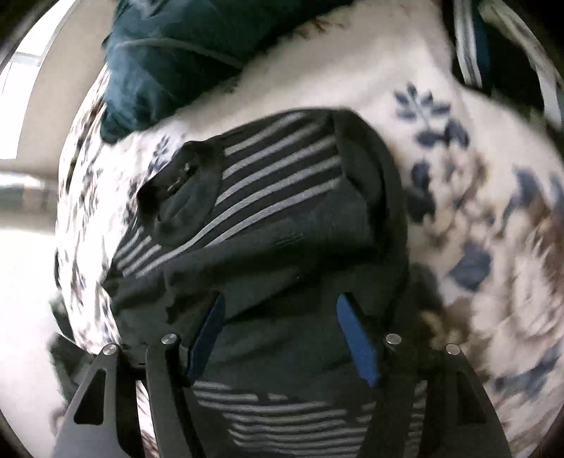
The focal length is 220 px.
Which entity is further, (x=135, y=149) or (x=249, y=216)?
(x=135, y=149)

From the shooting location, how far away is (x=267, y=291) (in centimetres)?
20.8

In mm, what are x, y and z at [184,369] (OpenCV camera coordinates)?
(-34, 46, 61)

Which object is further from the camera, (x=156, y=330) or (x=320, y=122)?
(x=156, y=330)

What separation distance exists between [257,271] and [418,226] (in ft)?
0.526

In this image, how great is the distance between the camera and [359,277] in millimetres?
179

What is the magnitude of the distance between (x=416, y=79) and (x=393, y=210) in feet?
0.535

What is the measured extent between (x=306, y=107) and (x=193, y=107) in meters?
0.191

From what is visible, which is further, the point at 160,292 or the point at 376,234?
the point at 160,292

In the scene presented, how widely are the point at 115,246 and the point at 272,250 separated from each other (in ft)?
1.266

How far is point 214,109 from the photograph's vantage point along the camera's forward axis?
0.261 meters

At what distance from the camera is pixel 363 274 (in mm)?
178

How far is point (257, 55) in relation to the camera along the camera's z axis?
23.7 centimetres

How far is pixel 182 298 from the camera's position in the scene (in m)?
0.260

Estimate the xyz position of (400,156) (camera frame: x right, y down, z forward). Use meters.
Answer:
(0.115, -0.077, 0.174)

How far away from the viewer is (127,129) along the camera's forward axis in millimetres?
348

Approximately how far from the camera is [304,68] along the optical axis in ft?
0.690
